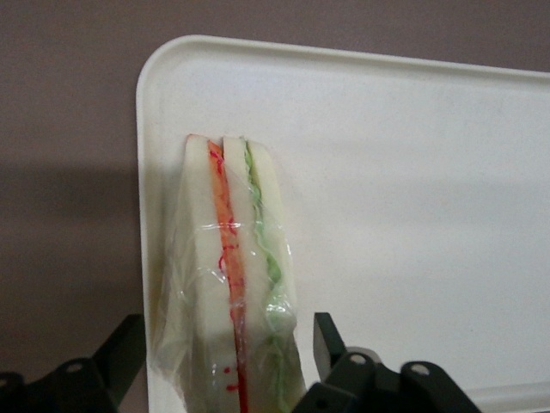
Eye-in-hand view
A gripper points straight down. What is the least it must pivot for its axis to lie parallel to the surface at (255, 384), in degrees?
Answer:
75
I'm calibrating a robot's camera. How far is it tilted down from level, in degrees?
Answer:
75
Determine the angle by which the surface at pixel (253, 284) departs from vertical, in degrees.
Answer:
55
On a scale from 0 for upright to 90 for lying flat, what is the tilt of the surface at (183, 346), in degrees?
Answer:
38
